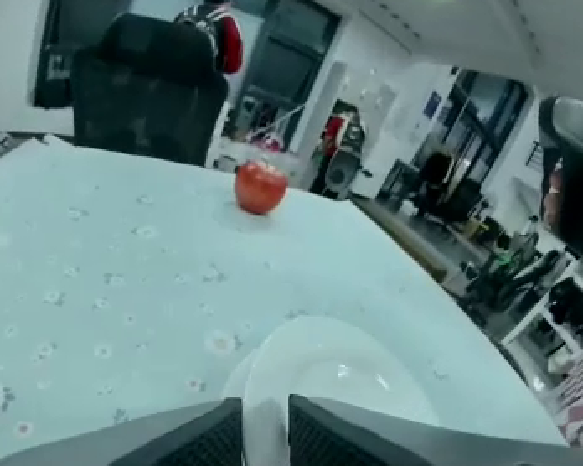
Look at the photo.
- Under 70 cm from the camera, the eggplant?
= not in view
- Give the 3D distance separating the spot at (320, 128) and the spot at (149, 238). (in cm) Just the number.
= 334.7
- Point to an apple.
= (258, 186)
